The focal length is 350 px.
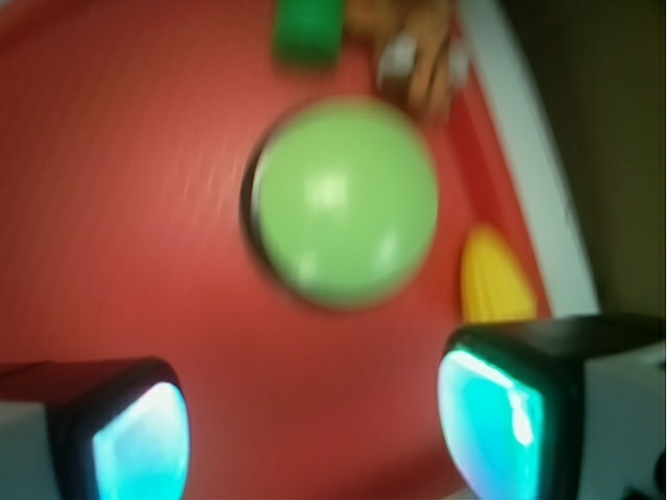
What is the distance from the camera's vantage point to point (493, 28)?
173 mm

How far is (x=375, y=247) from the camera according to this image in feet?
0.410

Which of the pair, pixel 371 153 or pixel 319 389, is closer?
pixel 371 153

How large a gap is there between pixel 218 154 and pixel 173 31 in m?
0.061

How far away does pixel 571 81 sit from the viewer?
6.39 inches

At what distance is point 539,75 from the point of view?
0.174 meters

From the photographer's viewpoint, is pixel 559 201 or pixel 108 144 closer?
pixel 108 144

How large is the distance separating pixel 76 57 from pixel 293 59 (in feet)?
0.334

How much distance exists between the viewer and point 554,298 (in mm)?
186

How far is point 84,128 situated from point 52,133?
0.61 inches

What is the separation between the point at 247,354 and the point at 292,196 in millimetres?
82

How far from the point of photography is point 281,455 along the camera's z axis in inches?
6.50

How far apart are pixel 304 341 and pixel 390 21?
0.144m

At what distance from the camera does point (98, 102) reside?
14.9 centimetres

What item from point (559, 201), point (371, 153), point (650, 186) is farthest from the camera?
point (559, 201)

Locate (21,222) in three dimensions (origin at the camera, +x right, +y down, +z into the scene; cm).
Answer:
(-13.5, -1.5, 14.7)

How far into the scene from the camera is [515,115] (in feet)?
0.579

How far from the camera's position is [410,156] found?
127 millimetres

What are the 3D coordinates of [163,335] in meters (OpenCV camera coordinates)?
(-0.071, 0.037, 0.156)

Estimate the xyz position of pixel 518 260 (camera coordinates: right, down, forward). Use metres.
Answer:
(0.095, 0.003, 0.158)

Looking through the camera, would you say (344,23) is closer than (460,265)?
Yes

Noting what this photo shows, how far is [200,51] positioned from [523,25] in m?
0.167

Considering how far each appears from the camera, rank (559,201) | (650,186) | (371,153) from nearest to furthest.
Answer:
(371,153) → (650,186) → (559,201)
